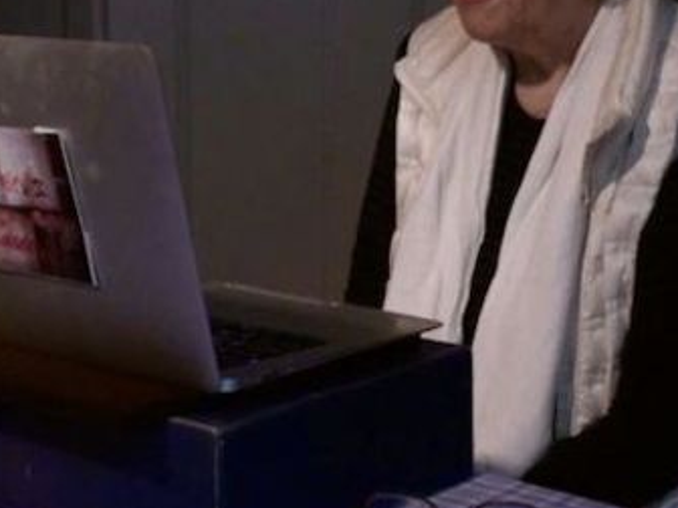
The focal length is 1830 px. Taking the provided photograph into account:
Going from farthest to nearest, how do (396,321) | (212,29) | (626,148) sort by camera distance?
(212,29) → (626,148) → (396,321)

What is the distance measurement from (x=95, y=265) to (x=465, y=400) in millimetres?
305

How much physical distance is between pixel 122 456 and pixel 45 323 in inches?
4.7

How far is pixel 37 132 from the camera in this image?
45.6 inches

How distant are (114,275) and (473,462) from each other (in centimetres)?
34

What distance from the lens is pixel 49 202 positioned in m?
1.17

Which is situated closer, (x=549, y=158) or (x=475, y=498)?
(x=475, y=498)

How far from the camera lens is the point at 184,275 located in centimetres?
112

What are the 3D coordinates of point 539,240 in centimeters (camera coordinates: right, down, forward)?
(20, -1, 180)

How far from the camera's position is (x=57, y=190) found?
116cm

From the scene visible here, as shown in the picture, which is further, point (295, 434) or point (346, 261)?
point (346, 261)

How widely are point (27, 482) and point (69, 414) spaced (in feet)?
0.30

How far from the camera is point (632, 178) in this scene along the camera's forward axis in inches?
70.1

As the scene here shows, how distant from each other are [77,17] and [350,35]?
467mm

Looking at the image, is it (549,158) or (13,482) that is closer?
(13,482)

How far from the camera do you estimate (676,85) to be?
5.90 feet

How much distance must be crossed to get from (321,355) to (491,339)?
2.00 ft

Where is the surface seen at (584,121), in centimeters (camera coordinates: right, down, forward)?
(24, -13, 181)

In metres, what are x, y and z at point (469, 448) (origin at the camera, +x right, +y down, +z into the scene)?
(0.09, 0.14, 1.32)

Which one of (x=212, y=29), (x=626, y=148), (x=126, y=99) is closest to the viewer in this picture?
(x=126, y=99)

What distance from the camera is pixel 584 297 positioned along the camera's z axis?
1.79m

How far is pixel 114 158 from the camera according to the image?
1116 millimetres

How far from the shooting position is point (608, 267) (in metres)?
1.79
